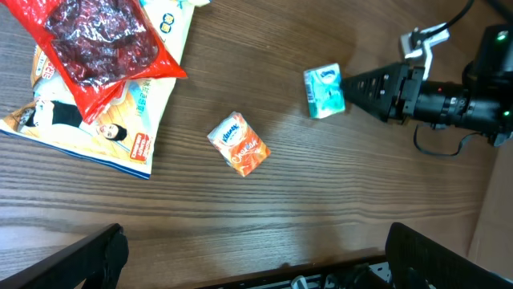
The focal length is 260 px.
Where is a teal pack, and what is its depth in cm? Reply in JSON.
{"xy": [323, 77], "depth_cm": 38.1}
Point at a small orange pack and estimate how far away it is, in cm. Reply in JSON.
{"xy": [234, 139], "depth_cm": 32.9}
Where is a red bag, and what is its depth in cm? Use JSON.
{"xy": [94, 35], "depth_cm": 22.2}
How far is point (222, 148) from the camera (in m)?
0.325
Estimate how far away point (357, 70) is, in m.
0.440
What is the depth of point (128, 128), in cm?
25.7
